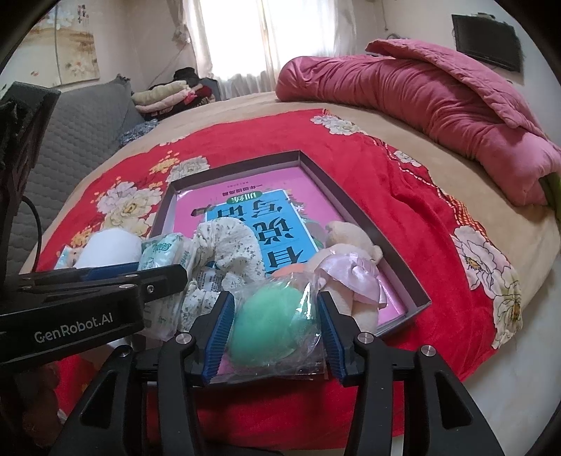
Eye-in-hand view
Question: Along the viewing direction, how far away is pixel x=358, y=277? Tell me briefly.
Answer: Maybe 5.1 in.

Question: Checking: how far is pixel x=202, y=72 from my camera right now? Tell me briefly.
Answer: 74.4 in, roughly.

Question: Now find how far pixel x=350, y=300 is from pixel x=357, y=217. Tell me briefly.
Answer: About 4.6 in.

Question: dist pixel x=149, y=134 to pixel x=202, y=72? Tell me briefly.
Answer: Looks like 65.2 in.

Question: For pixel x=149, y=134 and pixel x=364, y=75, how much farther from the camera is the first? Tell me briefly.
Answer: 15.4 in.

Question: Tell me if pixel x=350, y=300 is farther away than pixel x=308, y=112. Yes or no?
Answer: no

